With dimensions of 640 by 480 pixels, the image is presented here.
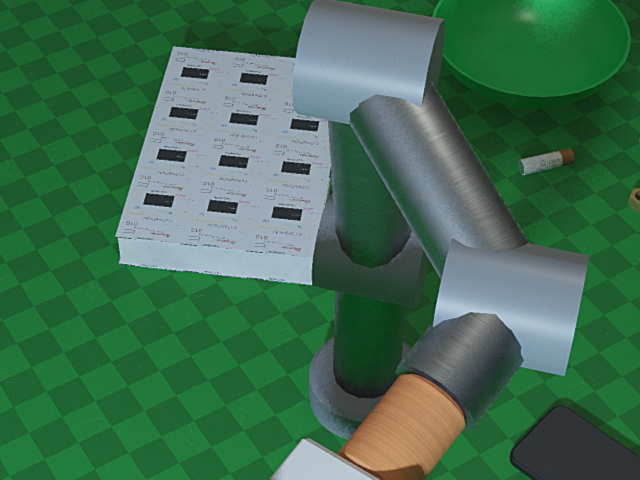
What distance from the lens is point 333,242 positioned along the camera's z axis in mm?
986

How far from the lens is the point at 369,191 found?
2.942ft

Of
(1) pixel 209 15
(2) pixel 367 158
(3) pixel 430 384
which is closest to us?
(3) pixel 430 384

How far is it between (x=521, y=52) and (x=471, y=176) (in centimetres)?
66.3

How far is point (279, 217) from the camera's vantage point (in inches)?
48.31

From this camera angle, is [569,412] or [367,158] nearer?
[367,158]

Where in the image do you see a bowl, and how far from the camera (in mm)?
[533, 48], 1428 mm

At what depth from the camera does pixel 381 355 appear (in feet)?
3.491

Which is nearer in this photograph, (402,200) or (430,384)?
(430,384)

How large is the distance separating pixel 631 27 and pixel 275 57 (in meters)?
0.369

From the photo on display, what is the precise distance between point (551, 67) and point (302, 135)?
10.88 inches

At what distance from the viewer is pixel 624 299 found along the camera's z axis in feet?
3.992

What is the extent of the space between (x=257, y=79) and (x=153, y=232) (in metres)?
0.210

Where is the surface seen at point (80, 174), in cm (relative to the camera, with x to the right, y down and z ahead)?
(-21.6, -5.9, 130.7)

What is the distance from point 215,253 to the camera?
1.212 metres

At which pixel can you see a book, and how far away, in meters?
(228,172), 1.262 meters

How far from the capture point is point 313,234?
1214mm

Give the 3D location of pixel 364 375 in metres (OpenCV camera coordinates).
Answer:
(0.033, 0.101, 1.080)

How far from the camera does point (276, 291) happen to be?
1.217 meters
